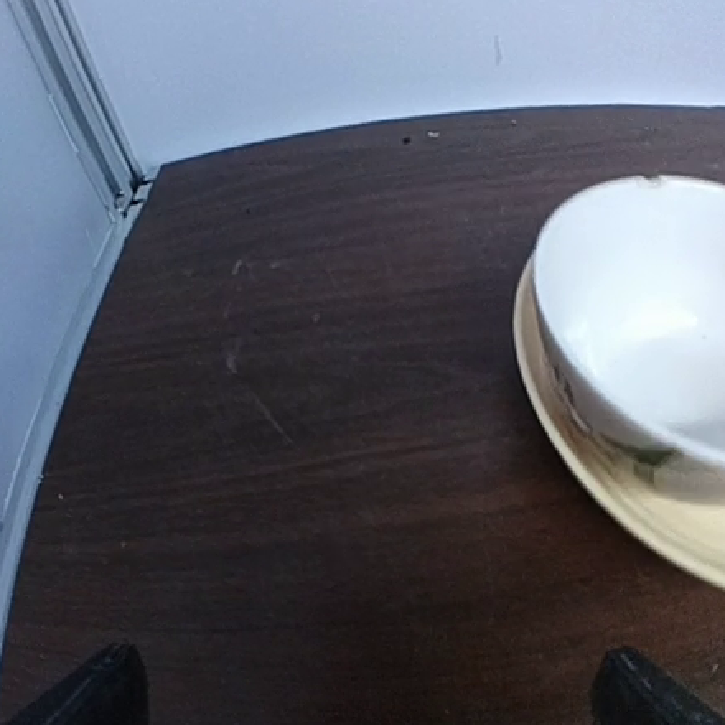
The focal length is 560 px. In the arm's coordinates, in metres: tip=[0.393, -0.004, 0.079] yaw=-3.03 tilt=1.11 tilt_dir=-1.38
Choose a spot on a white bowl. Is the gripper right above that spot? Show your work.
White bowl: at (707, 320)
Going straight down, the gripper lands at: (406, 721)
Error right in the picture ≈ 0.122 m
Error up in the picture ≈ 0.121 m
Picture right, in the arm's axes = (cos(yaw), sin(yaw)) = (cos(-3.03), sin(-3.03)) = (-0.994, -0.111)
Picture up, in the arm's axes = (-sin(yaw), cos(yaw)) = (0.111, -0.994)
Move = error right · picture right + error up · picture up = 0.122 · (-0.994, -0.111) + 0.121 · (0.111, -0.994) = (-0.108, -0.134) m
Goal = tip + move = (0.393, -0.004) + (-0.108, -0.134) = (0.285, -0.138) m
Distance to move = √((-0.108)² + (-0.134)²) = 0.172 m
Lined up (within 0.02 m)? 0.172 ≥ 0.02, so no
